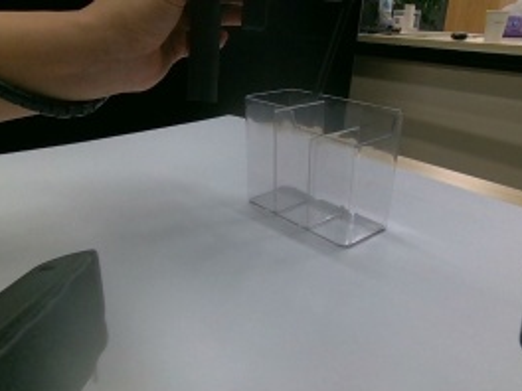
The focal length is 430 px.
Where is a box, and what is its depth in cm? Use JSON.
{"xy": [323, 164], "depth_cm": 32.6}
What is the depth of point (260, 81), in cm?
110.2
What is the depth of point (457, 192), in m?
0.434
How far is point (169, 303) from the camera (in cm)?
28.1
